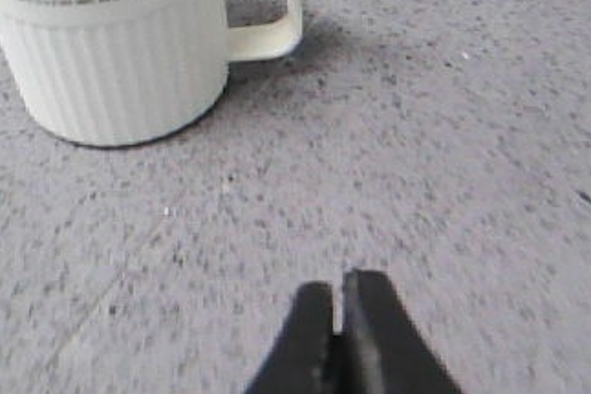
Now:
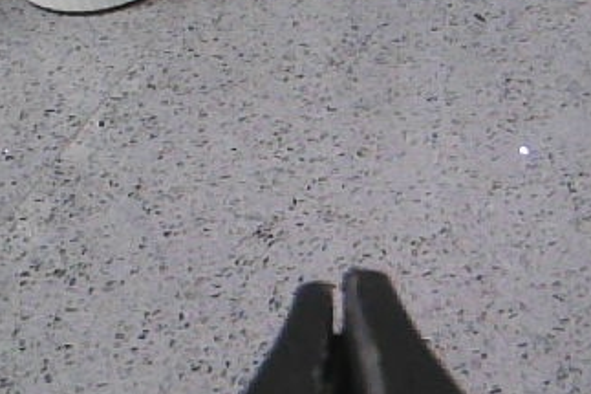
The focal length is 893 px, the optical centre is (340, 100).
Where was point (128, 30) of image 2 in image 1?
[156, 175]
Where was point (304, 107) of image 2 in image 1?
hidden
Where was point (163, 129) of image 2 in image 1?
[188, 327]
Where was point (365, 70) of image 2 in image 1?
[442, 264]
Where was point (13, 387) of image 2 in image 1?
out of view
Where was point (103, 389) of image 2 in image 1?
out of view
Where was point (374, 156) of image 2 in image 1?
out of view
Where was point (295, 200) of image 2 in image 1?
out of view
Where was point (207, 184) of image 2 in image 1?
out of view
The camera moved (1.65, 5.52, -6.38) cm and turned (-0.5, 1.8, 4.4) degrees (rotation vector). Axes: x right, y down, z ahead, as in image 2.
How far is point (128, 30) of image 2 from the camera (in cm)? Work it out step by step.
In image 1: (156, 175)
Lens distortion: small
Corrected for the turn = (156, 175) rotated by (0.5, -1.8, -4.4) degrees = (133, 183)
Disparity in y = 183 − 30 = 153 px
Pixels from centre = 183 − 100 = 83 px
Depth = (focal length × move down − pixels from centre × move ahead) ÷ disparity = (893 × 5.52 − 83 × (-6.38)) ÷ 153 = (4929.36 − (-529.54)) ÷ 153 = 5458.9 ÷ 153 = 35.7 cm
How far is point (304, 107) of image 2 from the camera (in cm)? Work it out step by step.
In image 1: hidden, so can't triangulate
Depth ≈ 31.8 cm
